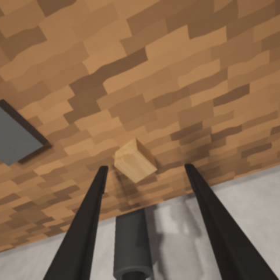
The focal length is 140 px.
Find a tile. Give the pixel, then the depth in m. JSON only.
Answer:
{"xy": [3, 133], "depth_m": 0.121}

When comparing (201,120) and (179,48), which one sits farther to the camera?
(201,120)

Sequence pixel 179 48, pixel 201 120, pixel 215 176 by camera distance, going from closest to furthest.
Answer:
1. pixel 179 48
2. pixel 201 120
3. pixel 215 176

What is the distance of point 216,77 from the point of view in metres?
0.13

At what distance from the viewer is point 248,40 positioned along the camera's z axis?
4.47 inches

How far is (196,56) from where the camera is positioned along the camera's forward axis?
0.12m

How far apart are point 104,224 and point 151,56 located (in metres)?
0.66

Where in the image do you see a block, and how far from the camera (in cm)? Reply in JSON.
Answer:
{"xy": [134, 161], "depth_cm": 13.5}

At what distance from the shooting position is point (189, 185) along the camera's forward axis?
0.647ft

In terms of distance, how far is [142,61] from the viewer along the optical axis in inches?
4.44

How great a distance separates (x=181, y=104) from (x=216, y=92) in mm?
33

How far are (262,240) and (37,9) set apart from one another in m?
0.61

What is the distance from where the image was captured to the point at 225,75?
126 millimetres

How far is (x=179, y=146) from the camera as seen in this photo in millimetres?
160

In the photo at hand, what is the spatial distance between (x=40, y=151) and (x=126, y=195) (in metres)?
0.12

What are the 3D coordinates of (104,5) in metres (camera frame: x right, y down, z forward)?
(-0.024, -0.091, 0.093)

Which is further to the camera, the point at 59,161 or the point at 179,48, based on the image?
the point at 59,161

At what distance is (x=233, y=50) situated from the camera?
0.12 m

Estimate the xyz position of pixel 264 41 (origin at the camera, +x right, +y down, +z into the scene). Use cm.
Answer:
(9.9, -7.8, 11.5)
